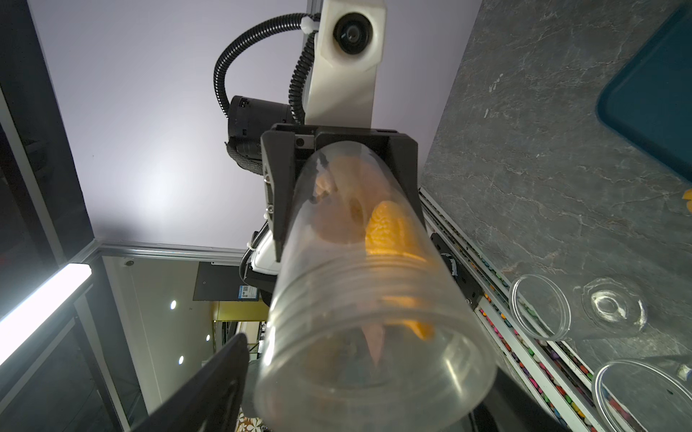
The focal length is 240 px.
[request] How far off is the spot at <119, 59> from the spot at <257, 122>?
[A] 102.2 centimeters
[B] 55.5 centimeters
[reply] [B]
[request] What's the depth to the spot at <119, 59>?
[A] 173.6 centimeters
[B] 52.1 centimeters
[C] 95.1 centimeters
[D] 316.7 centimeters
[reply] [B]
[request] Estimate depth: the spot at <419, 238>.
[A] 4.8 centimeters
[B] 22.4 centimeters
[C] 10.3 centimeters
[D] 2.2 centimeters
[reply] [C]
[request] How distant is the spot at <547, 179> from the spot at <200, 232>?
[A] 84.1 centimeters
[B] 174.0 centimeters
[C] 40.6 centimeters
[reply] [A]
[request] Given the spot at <359, 43> and the spot at <495, 26>, return the one farther from the camera.
[A] the spot at <495, 26>
[B] the spot at <359, 43>
[reply] [A]
